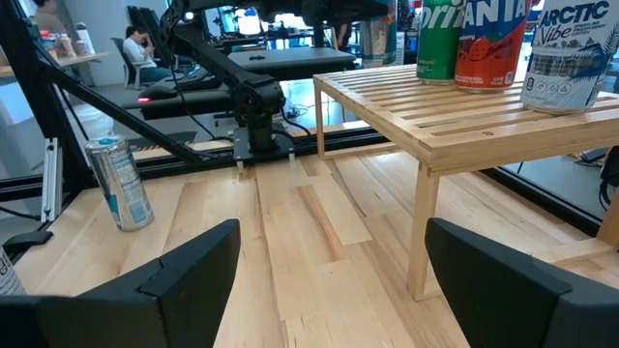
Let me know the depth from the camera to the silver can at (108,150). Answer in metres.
0.408 m.
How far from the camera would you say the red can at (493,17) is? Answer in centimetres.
32.7 cm.
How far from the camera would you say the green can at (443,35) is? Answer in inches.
15.5 in.
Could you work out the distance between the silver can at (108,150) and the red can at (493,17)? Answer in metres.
0.483 m.
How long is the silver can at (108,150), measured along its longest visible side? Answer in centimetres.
13.7 cm.
